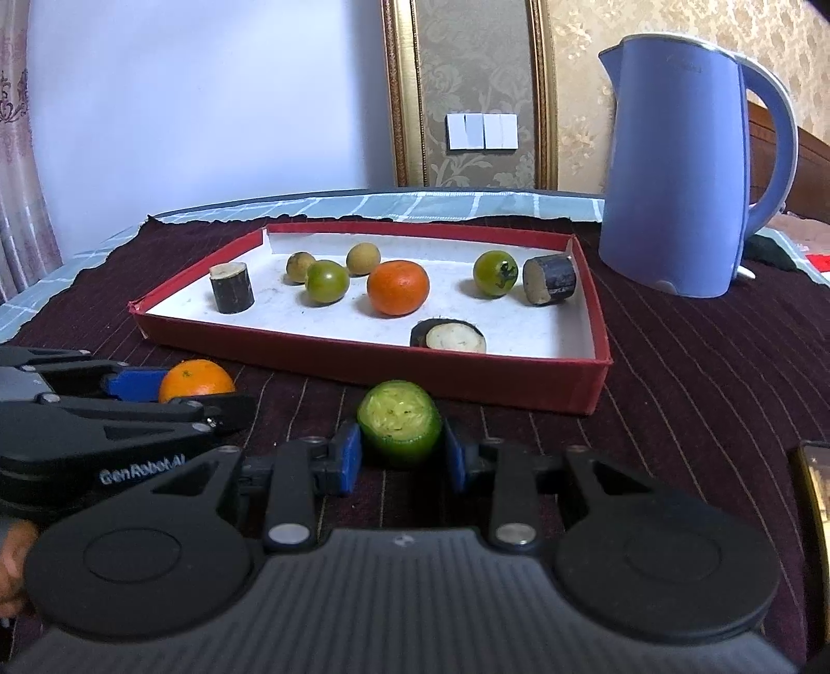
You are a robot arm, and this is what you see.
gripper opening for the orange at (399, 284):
0.043m
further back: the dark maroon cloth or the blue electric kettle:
the blue electric kettle
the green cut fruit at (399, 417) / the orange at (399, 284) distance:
0.137m
